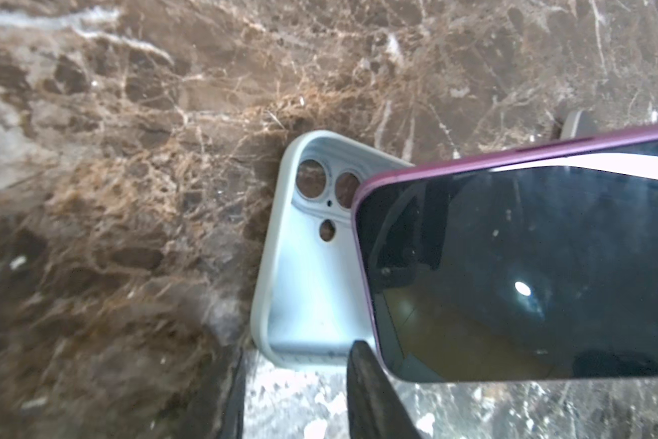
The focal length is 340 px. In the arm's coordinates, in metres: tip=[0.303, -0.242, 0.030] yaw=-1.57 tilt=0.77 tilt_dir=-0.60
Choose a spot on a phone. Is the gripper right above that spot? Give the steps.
Phone: pixel (587, 257)
Spot straight below the gripper: (273, 352)
Error right in the picture ~ 0.063 m
Error up in the picture ~ 0.028 m
Picture right, in the arm's axes = (cos(yaw), sin(yaw)) = (cos(-1.57), sin(-1.57)) = (0.001, -1.000)
Picture up, in the arm's axes = (-sin(yaw), cos(yaw)) = (1.000, 0.001)
Move = error right * picture right + error up * picture up = 0.063 * (0.001, -1.000) + 0.028 * (1.000, 0.001) = (0.028, -0.063) m
Goal = tip + move = (0.303, -0.242) + (0.028, -0.063) = (0.331, -0.305) m
Distance to move = sqrt(0.028**2 + (-0.063)**2) = 0.069 m
Lined up (within 0.02 m)? 0.069 >= 0.02, so no
